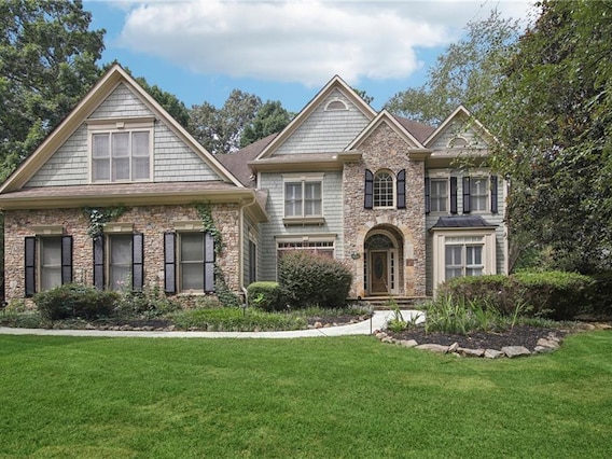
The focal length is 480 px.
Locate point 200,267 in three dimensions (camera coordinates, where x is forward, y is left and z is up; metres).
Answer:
(14.12, 3.09, -1.13)

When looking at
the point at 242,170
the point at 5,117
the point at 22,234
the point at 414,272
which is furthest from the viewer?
the point at 5,117

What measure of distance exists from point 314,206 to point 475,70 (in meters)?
14.2

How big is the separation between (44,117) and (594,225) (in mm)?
26320

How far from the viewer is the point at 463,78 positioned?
2783 centimetres

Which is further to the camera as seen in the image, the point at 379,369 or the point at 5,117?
the point at 5,117

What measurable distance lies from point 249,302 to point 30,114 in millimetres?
19768

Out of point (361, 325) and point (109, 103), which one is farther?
point (109, 103)

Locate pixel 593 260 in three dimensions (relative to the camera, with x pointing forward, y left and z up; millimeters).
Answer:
(14658, -8703, -931)

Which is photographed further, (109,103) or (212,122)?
(212,122)

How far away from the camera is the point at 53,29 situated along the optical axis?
90.7 ft

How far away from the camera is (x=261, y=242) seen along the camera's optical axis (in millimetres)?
18142

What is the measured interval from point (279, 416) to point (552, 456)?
2449 mm

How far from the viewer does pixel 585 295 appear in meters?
12.0

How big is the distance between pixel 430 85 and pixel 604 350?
937 inches

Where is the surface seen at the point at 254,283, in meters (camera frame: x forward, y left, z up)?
(13.43, 1.43, -1.52)

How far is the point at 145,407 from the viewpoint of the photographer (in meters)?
4.99

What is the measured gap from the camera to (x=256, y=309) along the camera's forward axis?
12.8 meters

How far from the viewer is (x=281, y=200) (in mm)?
18227

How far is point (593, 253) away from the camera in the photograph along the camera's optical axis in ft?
46.5

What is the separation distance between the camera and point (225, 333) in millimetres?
9821

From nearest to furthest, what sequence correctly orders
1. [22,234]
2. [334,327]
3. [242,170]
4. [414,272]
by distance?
[334,327]
[22,234]
[414,272]
[242,170]

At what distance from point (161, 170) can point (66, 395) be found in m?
10.1
